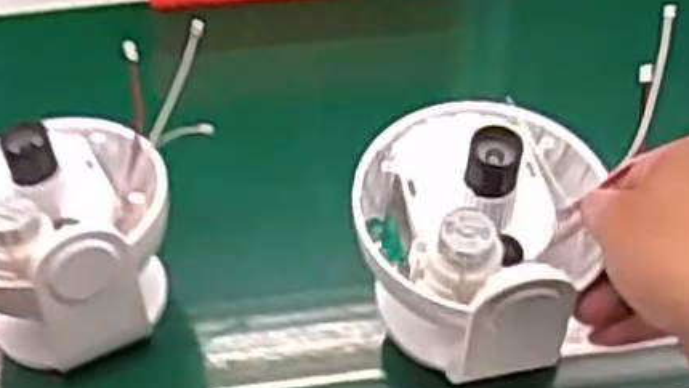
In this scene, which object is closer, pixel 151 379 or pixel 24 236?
pixel 24 236

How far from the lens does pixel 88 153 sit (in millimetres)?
579

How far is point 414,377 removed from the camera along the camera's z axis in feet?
1.895

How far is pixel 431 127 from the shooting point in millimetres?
528

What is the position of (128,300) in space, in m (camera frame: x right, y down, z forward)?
(-0.102, 0.051, 0.536)

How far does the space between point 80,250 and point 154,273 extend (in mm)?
78

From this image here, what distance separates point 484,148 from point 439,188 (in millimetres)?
44

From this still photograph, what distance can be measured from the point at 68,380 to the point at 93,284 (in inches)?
3.07

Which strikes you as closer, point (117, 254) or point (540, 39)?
point (117, 254)

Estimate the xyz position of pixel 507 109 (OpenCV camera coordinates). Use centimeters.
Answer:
(7.7, -4.0, 53.4)

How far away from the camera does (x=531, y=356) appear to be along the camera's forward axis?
50.7 centimetres

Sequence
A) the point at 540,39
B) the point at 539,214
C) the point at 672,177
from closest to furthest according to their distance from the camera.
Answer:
the point at 672,177 → the point at 539,214 → the point at 540,39

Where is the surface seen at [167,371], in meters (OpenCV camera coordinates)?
(-0.091, 0.091, 0.579)

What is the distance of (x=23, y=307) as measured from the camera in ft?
1.701

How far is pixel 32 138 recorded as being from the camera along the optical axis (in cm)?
52.8

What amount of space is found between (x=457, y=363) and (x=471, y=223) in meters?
0.089

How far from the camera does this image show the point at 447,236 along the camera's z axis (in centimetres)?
46.1

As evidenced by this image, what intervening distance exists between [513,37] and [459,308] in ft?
1.591

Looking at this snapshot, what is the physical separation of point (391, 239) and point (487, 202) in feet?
0.161

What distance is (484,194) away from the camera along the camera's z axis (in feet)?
1.567

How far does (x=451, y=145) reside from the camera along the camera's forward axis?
522 mm

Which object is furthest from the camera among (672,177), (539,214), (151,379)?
(151,379)

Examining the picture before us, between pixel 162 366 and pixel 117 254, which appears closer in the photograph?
pixel 117 254
